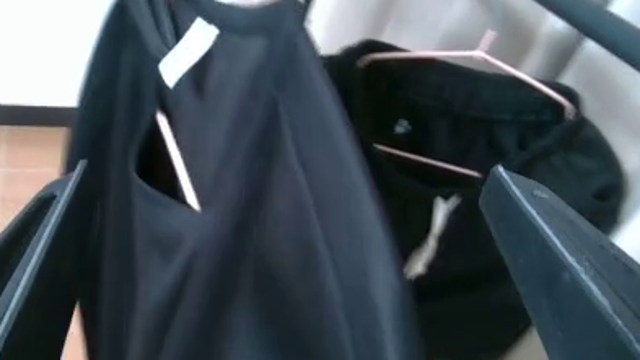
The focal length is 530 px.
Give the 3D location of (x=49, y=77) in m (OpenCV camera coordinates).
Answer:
(-0.914, -0.351, 1.703)

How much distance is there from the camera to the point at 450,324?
2.412 ft

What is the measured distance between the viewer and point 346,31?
1063mm

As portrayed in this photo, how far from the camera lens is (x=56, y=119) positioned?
1756mm

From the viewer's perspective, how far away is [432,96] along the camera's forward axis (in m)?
0.60

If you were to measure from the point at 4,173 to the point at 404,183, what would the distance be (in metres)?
1.43

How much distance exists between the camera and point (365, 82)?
59.5 centimetres

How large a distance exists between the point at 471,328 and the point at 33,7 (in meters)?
1.57

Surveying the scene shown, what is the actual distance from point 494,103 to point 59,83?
5.206 feet

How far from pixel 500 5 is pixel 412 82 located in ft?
0.72

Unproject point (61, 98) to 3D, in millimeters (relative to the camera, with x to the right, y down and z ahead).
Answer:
(-902, -287, 1756)

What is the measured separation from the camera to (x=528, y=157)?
586 millimetres

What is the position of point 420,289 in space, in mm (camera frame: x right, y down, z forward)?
(124, 136, 669)

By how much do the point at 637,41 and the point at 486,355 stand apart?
1.718 ft

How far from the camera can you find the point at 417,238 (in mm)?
620

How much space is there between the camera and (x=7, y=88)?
5.473ft

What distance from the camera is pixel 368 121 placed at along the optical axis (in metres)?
0.61

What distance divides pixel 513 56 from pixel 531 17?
0.05 meters
